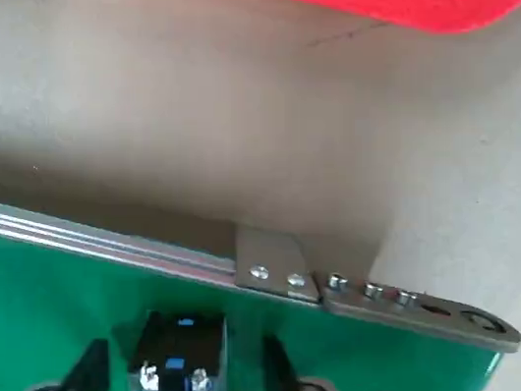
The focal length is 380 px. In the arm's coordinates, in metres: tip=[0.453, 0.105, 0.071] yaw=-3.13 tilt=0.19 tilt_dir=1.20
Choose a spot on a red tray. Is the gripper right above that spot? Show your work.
Red tray: at (429, 4)
Spot straight below the gripper: (189, 350)
Offset right in the picture ~ 0.091 m
Offset up in the picture ~ 0.132 m
Picture right, in the arm's axes = (cos(yaw), sin(yaw)) = (cos(-3.13), sin(-3.13)) = (-1.000, -0.012)
Picture up, in the arm's axes = (-sin(yaw), cos(yaw)) = (0.012, -1.000)
Move = offset right * picture right + offset up * picture up = 0.091 * (-1.000, -0.012) + 0.132 * (0.012, -1.000) = (-0.089, -0.133) m
Goal = tip + move = (0.453, 0.105) + (-0.089, -0.133) = (0.364, -0.028) m
Length of the move = sqrt((-0.089)**2 + (-0.133)**2) = 0.160 m
Lined up (within 0.02 m)? 0.160 >= 0.02, so no
